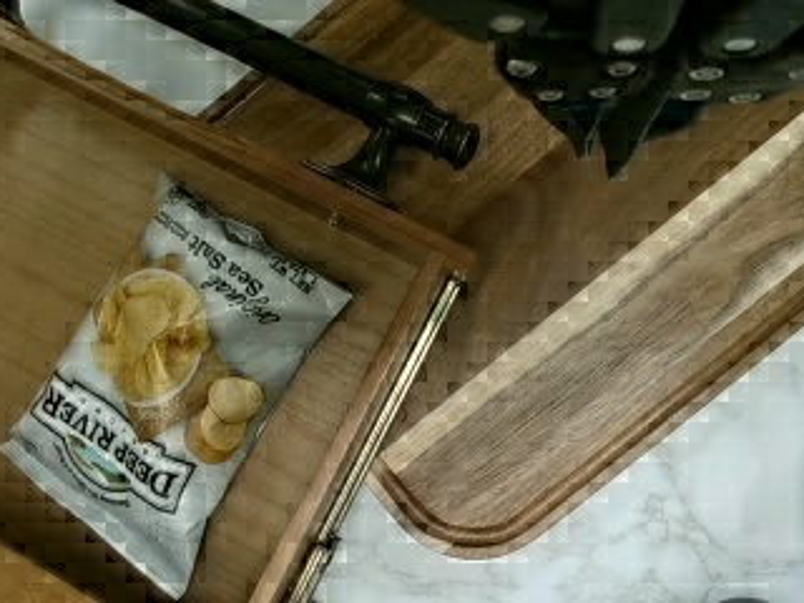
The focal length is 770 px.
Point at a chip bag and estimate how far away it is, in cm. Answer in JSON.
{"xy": [136, 433], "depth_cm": 38.9}
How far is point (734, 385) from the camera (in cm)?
43.8
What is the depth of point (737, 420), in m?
0.437
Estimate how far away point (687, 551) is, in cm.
43.5
